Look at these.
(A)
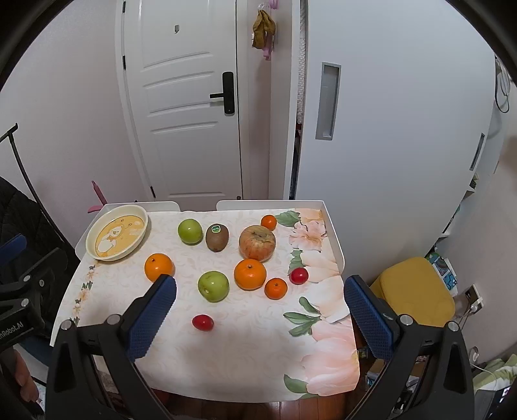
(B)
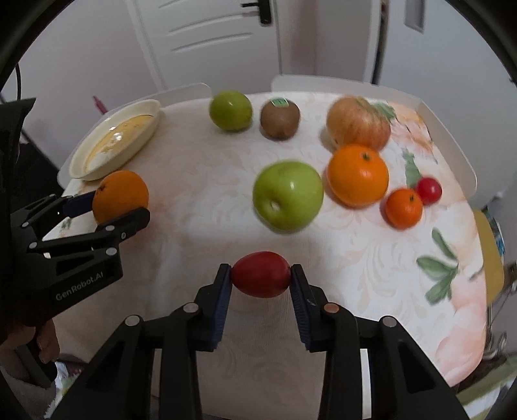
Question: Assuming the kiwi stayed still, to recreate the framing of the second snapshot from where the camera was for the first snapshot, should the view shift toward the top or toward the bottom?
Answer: toward the bottom

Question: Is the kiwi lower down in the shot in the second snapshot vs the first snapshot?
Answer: no

